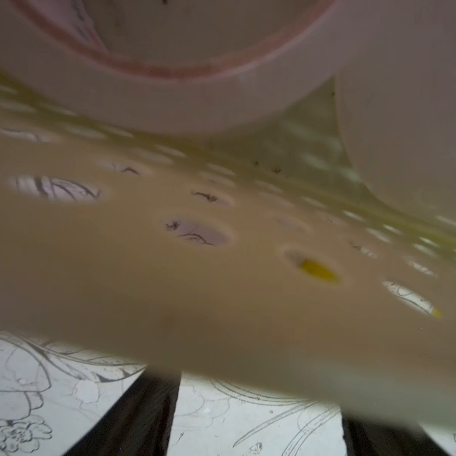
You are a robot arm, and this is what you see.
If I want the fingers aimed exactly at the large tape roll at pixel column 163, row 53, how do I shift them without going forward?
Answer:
left by 31mm, then up by 97mm
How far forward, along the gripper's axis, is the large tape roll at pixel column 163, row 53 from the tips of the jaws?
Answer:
approximately 34mm
